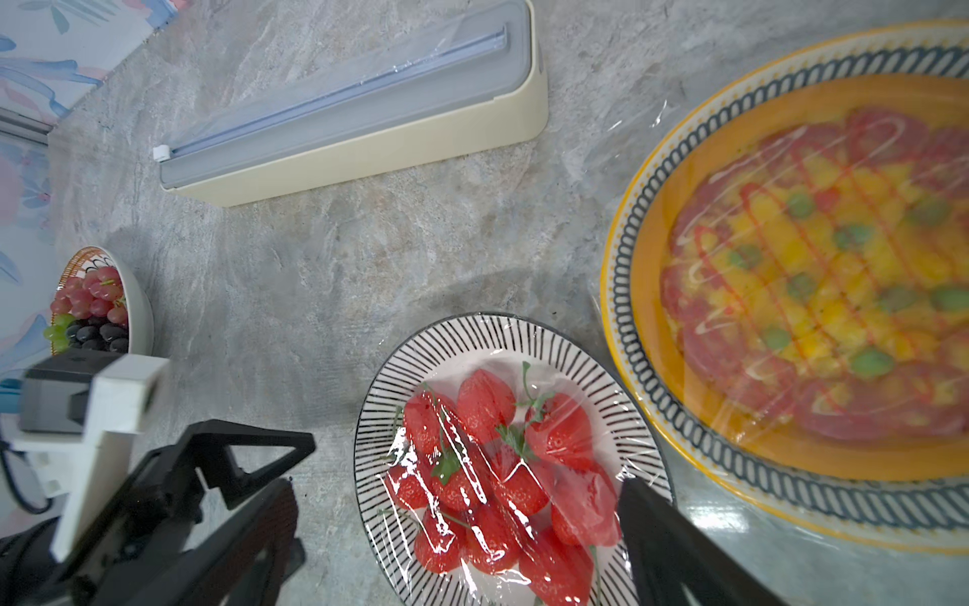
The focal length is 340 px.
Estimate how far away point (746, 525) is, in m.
0.193
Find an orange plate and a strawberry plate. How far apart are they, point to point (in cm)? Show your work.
Orange plate: pixel (859, 91), depth ≈ 15.9 cm
Strawberry plate: pixel (502, 438), depth ≈ 21.6 cm
Gap across the image ≈ 23.6 cm
Depth gap = 21.6 - 15.9 = 5.7 cm
Total distance = √(gap across the image² + depth gap²) = √(23.6² + 5.7²) = 24.3 cm
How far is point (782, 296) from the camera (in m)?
0.172
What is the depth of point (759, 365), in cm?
17.5
